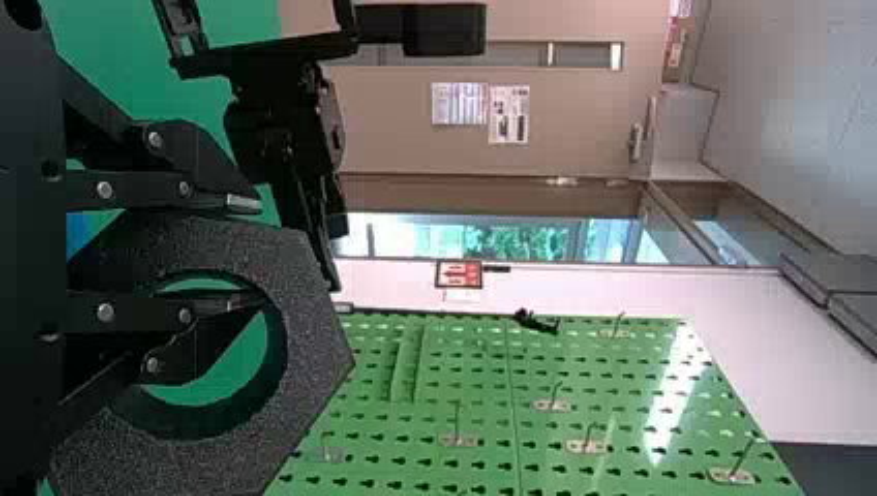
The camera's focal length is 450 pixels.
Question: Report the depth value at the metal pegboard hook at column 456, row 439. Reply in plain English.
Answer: Looking through the camera, the metal pegboard hook at column 456, row 439 is about 87.5 cm away.

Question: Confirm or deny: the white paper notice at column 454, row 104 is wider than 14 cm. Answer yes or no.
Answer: yes

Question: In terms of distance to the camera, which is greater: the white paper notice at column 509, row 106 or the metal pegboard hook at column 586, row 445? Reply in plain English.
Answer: Of the white paper notice at column 509, row 106 and the metal pegboard hook at column 586, row 445, the more distant from the viewpoint is the white paper notice.

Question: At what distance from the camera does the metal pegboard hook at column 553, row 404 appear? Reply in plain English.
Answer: From the viewpoint of this photo, the metal pegboard hook at column 553, row 404 is 95.0 cm away.

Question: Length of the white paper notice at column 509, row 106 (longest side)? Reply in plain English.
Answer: Measured along its longest side, the white paper notice at column 509, row 106 is about 29.9 cm.

